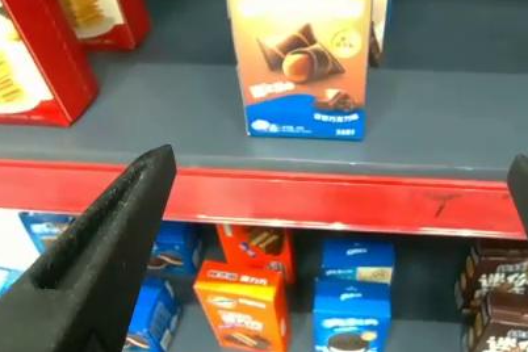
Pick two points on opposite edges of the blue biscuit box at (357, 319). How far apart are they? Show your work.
True size ≈ 9.7 cm
Opposite edges: (314, 317), (389, 322)
Size in pixels = √((389 − 314)² + (322 − 317)²) = 75 px
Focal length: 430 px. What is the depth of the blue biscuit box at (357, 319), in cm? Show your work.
Depth = focal length × true size / size in pixels = 430 × 9.7 / 75 = 55.6 cm
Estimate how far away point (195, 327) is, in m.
0.670
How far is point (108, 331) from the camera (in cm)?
8.5
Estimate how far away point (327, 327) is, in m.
0.574
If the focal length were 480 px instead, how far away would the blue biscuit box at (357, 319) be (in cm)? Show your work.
Depth = focal length × true size / size in pixels = 480 × 9.7 / 75 = 62.1 cm
